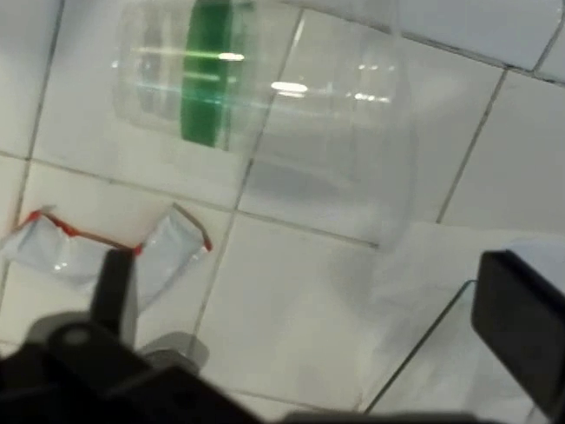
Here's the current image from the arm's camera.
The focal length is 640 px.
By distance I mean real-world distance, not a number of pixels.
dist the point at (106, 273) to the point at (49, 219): 0.200 metres
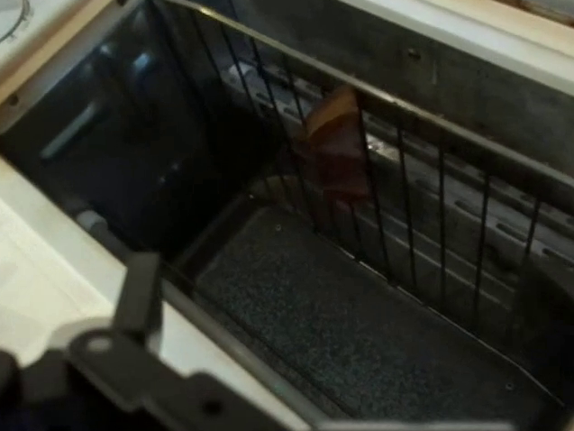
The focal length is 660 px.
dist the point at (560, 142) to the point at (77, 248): 0.210 metres
